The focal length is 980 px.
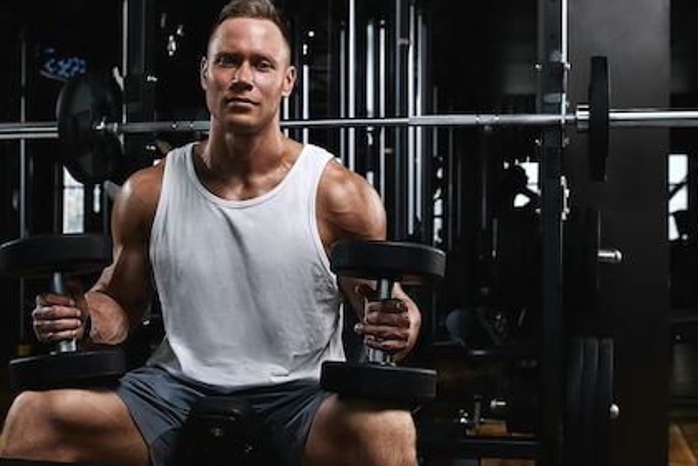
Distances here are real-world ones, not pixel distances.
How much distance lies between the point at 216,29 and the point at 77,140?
0.71 meters

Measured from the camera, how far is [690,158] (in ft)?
41.2

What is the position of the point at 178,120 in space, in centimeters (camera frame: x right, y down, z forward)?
(-44, -29, 256)

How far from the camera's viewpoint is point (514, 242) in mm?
2920

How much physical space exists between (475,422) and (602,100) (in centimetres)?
143

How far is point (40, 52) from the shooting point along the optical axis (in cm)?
736

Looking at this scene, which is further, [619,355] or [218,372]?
[619,355]

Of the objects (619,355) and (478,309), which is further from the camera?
(478,309)

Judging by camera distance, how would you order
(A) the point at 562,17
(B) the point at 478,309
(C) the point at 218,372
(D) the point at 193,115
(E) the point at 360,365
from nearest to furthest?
1. (E) the point at 360,365
2. (C) the point at 218,372
3. (A) the point at 562,17
4. (D) the point at 193,115
5. (B) the point at 478,309

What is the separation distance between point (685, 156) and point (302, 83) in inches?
409

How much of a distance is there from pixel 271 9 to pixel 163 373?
70 centimetres

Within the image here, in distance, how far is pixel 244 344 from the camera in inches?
67.3

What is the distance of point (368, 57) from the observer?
349 cm

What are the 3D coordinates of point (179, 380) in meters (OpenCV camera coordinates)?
(-0.29, 0.25, 1.69)

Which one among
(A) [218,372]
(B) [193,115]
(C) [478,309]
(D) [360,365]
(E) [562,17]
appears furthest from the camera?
(C) [478,309]

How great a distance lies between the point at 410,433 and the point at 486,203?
5.40 meters

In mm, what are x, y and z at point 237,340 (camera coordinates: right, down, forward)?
(-194, 188, 1711)

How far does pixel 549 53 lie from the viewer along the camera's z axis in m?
2.33

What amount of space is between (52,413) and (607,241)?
6.61ft

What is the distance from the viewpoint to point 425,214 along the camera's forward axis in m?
3.83

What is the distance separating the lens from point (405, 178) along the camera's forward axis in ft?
11.3

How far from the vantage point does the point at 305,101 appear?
3.34 metres

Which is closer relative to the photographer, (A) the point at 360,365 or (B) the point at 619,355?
(A) the point at 360,365
